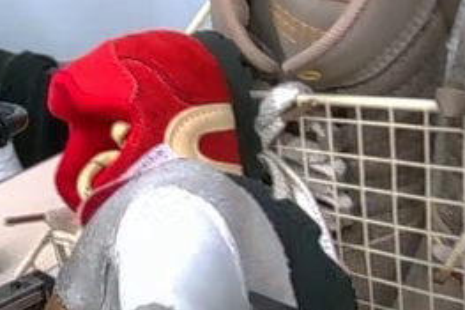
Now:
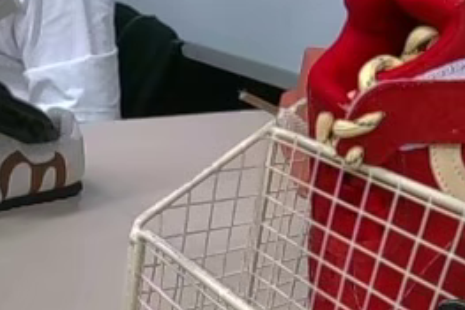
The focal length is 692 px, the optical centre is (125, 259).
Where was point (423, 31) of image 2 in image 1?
[119, 125]
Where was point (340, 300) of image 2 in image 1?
out of view
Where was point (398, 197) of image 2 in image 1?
hidden
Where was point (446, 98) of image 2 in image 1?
hidden
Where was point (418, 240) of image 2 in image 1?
out of view
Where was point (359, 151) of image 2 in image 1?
hidden
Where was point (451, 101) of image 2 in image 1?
hidden
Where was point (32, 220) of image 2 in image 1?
out of view
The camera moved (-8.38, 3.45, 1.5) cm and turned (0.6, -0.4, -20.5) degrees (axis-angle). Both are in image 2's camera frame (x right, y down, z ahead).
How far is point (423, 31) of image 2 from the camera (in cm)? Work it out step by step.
Match in image 1: (119, 125)
Lens distortion: small
With the camera's turn undone = (119, 125) rotated by (-0.6, 0.4, 20.5) degrees = (170, 140)
Shift in x = 170 - 423 = -253 px
Pixels from centre = 170 - 125 = 45 px
Depth = (focal length × move right - pixels from centre × move ahead) / shift = (692 × (-8.38) - 45 × 1.5) / (-253) = (-5798.96 - 67.5) / (-253) = -5866.46 / (-253) = 23.2 cm
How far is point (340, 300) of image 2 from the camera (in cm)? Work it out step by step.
Match in image 1: out of view, so can't triangulate
Depth ≈ 26.6 cm
